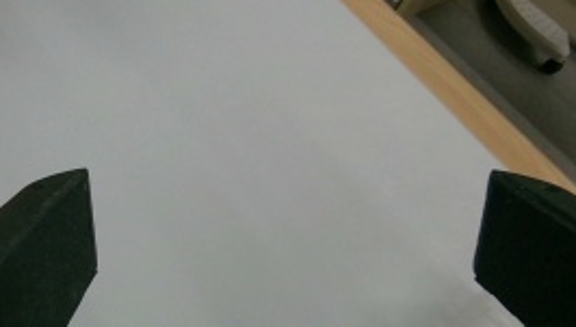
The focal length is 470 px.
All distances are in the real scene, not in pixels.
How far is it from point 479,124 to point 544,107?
1.347 m

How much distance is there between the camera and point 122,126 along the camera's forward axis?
12.12 inches

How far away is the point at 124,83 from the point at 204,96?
0.193 ft

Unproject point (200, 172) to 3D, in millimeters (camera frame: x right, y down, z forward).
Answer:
(-59, 6, 312)

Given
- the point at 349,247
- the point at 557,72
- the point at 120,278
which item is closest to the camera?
the point at 120,278

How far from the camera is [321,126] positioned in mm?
376

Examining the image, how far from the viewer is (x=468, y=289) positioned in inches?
13.54

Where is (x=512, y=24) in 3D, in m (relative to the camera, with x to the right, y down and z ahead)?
(0.848, -0.530, 1.872)

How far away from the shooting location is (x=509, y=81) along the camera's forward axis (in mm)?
1660

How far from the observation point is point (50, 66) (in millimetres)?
312

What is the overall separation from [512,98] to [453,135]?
4.351 ft

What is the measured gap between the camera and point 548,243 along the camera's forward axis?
0.274 ft

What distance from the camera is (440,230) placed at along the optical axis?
36.3 centimetres

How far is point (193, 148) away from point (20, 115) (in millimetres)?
113

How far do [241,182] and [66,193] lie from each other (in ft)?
0.787

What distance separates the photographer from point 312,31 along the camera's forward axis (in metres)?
0.437

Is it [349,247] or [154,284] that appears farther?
[349,247]

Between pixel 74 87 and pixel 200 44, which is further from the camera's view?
pixel 200 44

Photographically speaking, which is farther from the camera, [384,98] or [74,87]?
[384,98]

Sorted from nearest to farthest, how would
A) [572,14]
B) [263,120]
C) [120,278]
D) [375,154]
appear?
[120,278] → [263,120] → [375,154] → [572,14]

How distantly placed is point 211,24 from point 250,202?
0.552 ft

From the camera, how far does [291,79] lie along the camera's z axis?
1.288ft

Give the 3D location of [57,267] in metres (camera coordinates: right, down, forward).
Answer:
(-0.039, 0.018, 0.077)
